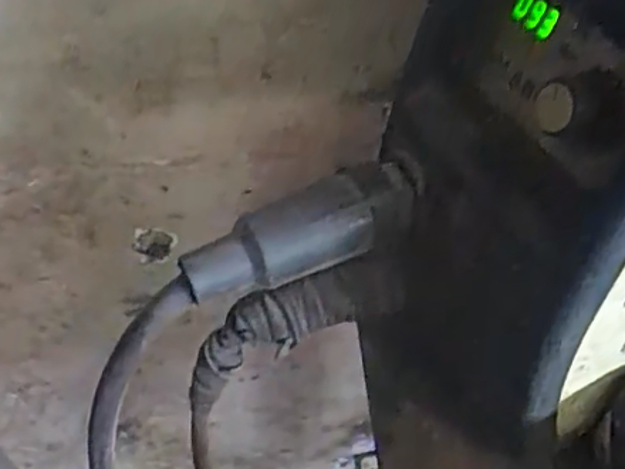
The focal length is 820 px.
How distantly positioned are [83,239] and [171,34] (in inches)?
7.96

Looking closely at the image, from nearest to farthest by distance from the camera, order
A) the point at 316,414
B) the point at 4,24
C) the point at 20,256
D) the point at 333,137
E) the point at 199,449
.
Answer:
the point at 199,449 → the point at 4,24 → the point at 333,137 → the point at 20,256 → the point at 316,414

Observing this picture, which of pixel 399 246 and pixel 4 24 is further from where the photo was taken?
pixel 4 24

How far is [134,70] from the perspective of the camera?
1.802 feet

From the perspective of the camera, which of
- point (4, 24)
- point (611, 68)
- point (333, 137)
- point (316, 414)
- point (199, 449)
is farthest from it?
point (316, 414)

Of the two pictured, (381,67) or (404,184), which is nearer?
(404,184)

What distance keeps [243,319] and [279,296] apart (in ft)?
0.071

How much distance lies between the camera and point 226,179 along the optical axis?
0.607m

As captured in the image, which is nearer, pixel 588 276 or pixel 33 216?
pixel 588 276

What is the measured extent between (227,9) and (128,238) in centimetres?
21.2

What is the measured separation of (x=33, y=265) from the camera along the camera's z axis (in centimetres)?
66.8

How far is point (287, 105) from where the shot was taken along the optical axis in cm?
57.5

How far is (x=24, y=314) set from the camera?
705 mm

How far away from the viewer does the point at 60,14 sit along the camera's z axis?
1.733 ft

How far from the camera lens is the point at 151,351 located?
0.743 m

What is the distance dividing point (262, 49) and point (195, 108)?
0.063m

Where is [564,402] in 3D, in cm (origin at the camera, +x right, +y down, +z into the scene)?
(10.8, 7.2, 35.3)

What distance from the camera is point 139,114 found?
574 mm

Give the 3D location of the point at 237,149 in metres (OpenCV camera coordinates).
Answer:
(-0.054, -0.061, 0.589)

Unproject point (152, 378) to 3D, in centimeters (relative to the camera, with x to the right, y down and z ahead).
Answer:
(-15.1, 13.6, 77.2)

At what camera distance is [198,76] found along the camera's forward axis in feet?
1.818

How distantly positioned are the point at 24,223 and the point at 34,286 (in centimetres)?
7.1

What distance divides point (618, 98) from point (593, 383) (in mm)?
128
